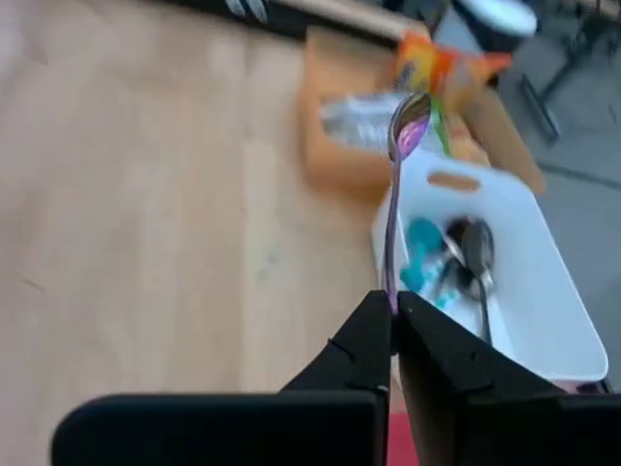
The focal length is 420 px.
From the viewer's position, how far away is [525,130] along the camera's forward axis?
254.8cm

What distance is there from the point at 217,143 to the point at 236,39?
0.613ft

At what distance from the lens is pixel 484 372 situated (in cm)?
6.1

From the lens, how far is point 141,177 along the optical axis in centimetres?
35.2

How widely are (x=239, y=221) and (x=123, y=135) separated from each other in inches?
4.96

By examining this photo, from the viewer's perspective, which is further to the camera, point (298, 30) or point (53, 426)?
point (298, 30)

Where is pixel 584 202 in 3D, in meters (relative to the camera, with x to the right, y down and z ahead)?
(1.569, -0.175, 2.249)

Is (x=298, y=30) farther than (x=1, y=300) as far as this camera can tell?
Yes

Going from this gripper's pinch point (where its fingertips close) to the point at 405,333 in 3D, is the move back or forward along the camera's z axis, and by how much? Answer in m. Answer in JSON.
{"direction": "back", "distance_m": 0.023}

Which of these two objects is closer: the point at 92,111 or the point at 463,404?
the point at 463,404

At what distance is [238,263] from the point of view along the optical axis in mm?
332

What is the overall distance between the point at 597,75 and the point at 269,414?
4.579 m

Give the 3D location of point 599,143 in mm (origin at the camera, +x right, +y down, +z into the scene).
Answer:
(2059, -642, 2780)

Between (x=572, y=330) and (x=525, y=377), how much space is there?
11.97 inches

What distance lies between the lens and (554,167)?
2377mm

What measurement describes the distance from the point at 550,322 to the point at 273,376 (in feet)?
0.743

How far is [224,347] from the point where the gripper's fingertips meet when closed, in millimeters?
206

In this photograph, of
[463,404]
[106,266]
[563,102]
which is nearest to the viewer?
[463,404]

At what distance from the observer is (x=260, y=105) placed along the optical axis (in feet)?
1.493

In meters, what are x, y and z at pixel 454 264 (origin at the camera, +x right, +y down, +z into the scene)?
(0.134, 0.029, 0.376)

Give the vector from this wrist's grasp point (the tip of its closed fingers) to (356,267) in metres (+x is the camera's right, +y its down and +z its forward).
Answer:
(0.020, 0.011, 0.258)

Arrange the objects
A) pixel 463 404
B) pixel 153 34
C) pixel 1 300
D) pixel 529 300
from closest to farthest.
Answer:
1. pixel 463 404
2. pixel 1 300
3. pixel 529 300
4. pixel 153 34

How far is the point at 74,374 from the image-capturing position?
25.3cm

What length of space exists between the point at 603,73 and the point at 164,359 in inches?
182.31

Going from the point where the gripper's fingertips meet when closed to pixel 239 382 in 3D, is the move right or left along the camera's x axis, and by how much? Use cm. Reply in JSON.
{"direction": "left", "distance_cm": 6.6}

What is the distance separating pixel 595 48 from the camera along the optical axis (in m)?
2.460

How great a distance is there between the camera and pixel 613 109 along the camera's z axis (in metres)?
3.243
